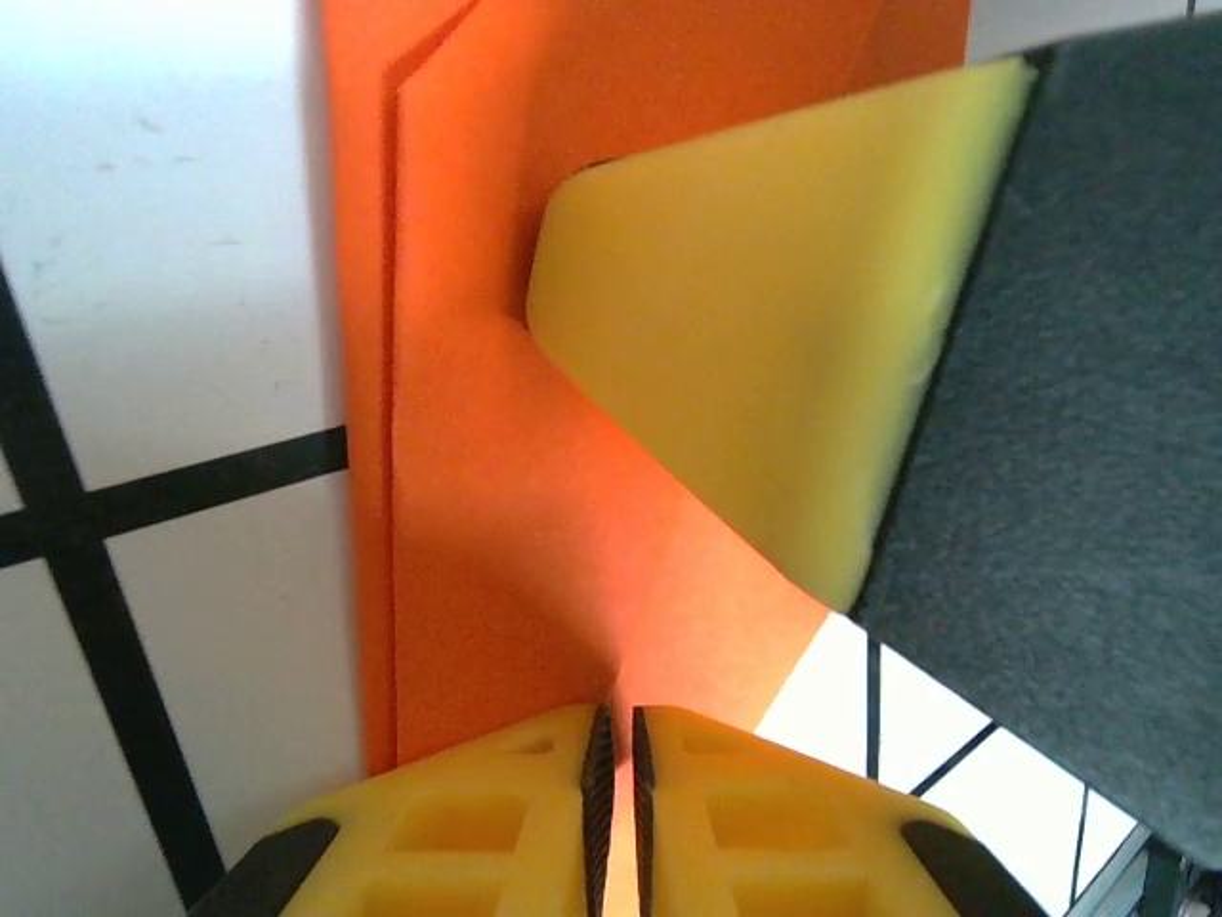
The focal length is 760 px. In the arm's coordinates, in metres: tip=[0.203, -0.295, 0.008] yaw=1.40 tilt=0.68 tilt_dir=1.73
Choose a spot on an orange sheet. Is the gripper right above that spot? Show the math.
Orange sheet: at (541, 572)
Going straight down, the gripper lands at: (616, 736)
Gap right in the picture ~ -0.009 m
Gap up in the picture ~ 0.024 m
Picture right, in the arm's axes = (cos(yaw), sin(yaw)) = (cos(1.40), sin(1.40)) = (0.170, 0.985)
Picture up, in the arm's axes = (-sin(yaw), cos(yaw)) = (-0.985, 0.170)
Move = gap right * picture right + gap up * picture up = -0.009 * (0.170, 0.985) + 0.024 * (-0.985, 0.170) = (-0.025, -0.005) m
Target = tip + move = (0.203, -0.295) + (-0.025, -0.005) = (0.178, -0.300) m
Distance to move = sqrt((-0.025)**2 + (-0.005)**2) = 0.025 m
Lined up (within 0.02 m)? 0.025 >= 0.02, so no
